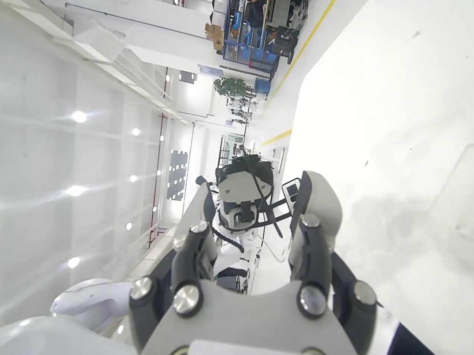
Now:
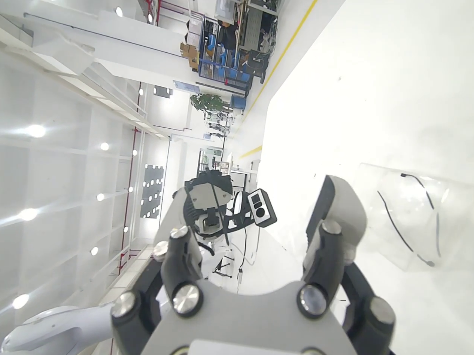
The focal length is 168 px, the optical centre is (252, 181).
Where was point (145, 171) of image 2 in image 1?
[171, 156]
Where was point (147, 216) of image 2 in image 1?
[173, 198]
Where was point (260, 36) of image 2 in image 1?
[289, 9]
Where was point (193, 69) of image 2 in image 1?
[217, 51]
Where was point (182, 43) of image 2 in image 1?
[207, 23]
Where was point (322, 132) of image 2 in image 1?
[379, 110]
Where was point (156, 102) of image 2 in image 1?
[181, 88]
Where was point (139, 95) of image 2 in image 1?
[166, 82]
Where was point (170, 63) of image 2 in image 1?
[195, 46]
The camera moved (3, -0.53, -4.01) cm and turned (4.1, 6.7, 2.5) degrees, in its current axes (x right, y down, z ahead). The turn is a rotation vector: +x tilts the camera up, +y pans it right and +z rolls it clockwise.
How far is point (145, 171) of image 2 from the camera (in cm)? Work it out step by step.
Same point in image 1: (171, 156)
Lens distortion: small
Without the rotation = (171, 156) rotated by (-4.1, -6.7, -2.5) degrees = (145, 171)
Disparity in x = 145 − 145 = 0 px, too small to triangulate
Depth ≈ 692.1 cm
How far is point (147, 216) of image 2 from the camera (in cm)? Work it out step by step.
Same point in image 1: (173, 198)
Lens distortion: small
Without the rotation = (173, 198) rotated by (-4.1, -6.7, -2.5) degrees = (148, 216)
Disparity in x = 148 − 147 = 1 px, too small to triangulate
Depth ≈ 700.2 cm
